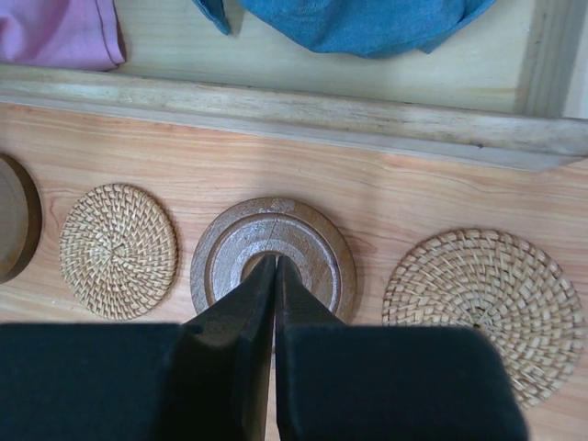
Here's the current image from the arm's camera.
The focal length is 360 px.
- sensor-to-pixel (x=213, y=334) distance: 0.070 m
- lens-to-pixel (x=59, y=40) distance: 0.241 m
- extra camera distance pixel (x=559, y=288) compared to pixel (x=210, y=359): 0.151 m
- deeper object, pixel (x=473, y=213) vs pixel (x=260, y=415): pixel (x=473, y=213)
